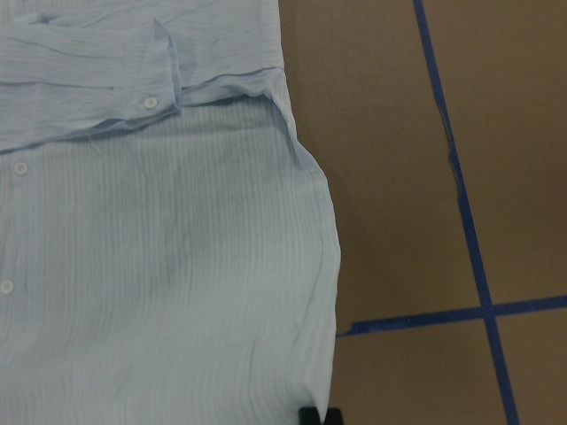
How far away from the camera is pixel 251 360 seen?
253 millimetres

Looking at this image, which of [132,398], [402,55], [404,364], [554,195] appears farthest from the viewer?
[402,55]

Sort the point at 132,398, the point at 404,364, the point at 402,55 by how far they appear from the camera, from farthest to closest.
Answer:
the point at 402,55 → the point at 404,364 → the point at 132,398

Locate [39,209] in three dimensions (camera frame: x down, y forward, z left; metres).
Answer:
(-0.002, 0.381, 0.228)

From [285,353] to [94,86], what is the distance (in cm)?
33.1

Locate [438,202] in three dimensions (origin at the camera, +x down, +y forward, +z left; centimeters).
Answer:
(-0.8, 37.6, -14.1)

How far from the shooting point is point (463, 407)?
13.16 inches

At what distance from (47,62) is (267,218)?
28.2 centimetres

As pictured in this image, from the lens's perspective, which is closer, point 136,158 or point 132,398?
point 132,398

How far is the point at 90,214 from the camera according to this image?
379mm

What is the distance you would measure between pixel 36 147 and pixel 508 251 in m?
0.451

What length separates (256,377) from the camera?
237mm

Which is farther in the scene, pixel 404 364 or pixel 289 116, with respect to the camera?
pixel 289 116

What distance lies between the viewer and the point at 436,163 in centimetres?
38.6

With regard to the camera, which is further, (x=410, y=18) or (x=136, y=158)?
(x=410, y=18)

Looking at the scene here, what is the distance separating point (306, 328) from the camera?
242 millimetres

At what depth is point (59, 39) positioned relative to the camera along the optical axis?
1.386 ft

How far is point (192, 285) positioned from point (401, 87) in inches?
10.80

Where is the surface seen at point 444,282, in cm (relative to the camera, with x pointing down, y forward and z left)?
(6.2, 35.9, -14.0)

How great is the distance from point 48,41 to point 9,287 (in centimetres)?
25.1

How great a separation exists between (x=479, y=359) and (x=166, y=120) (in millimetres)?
356

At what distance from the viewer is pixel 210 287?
1.103 ft

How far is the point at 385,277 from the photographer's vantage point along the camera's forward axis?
36.1 cm
